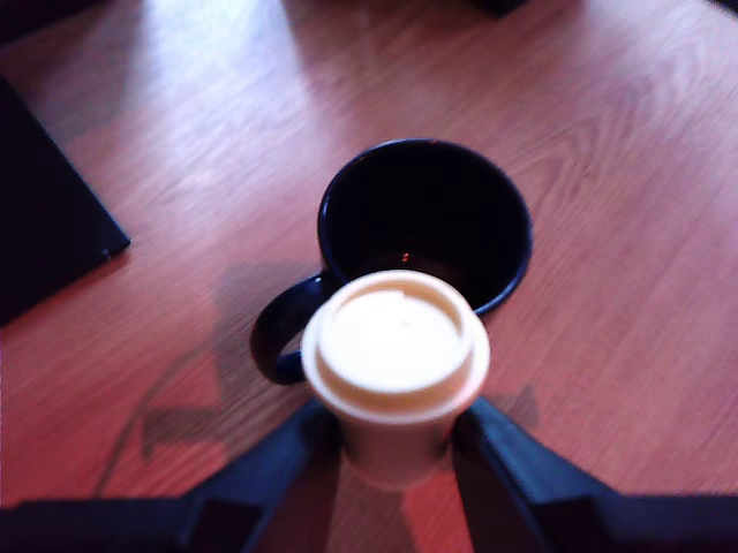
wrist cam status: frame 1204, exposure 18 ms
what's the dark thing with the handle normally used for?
It's a mug, used for drinking hot drinks like coffee or tea.
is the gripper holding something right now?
Yes, it has a small pale cup-shaped item between its jaws.
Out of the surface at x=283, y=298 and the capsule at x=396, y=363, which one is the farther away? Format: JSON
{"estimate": "surface at x=283, y=298"}
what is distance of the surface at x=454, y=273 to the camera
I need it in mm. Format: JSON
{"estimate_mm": 273}
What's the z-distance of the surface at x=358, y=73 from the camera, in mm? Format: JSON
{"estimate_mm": 360}
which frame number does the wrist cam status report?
The wrist cam status reports frame 1204.
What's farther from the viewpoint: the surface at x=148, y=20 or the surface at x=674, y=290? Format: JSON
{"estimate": "surface at x=148, y=20"}
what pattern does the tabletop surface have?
wood grain
